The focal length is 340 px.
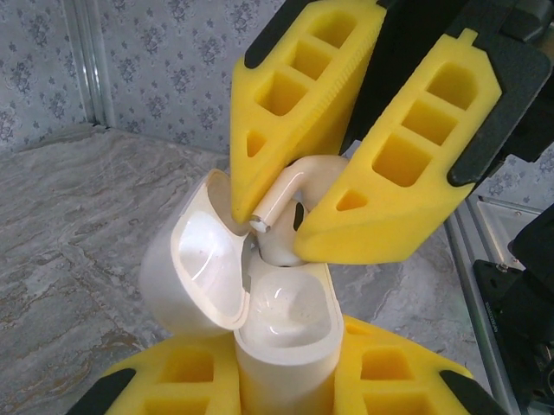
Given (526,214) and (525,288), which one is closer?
(525,288)

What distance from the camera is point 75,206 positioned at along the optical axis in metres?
0.46

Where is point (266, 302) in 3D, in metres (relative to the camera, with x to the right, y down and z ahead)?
(-0.002, 0.019, 0.069)

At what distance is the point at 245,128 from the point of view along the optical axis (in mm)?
80

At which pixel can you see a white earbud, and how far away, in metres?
[303,177], 0.078 metres

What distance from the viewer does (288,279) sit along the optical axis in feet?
0.24

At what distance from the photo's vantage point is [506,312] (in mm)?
376

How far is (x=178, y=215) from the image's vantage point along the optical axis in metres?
0.07

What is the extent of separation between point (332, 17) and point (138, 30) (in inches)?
24.89

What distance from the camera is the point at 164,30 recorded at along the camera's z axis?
589 mm

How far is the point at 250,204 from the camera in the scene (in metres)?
0.08

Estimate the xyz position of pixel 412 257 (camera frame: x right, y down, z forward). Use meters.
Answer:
(0.192, 0.069, 0.474)

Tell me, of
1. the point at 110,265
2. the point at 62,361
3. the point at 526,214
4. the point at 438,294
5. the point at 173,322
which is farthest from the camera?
the point at 526,214

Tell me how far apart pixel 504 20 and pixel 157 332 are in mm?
342

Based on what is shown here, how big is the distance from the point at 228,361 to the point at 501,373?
1.277 feet

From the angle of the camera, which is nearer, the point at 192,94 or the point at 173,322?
the point at 173,322

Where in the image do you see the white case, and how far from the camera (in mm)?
[286, 338], 63 mm

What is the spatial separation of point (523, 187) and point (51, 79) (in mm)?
846

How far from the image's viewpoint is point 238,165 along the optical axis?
7.6cm
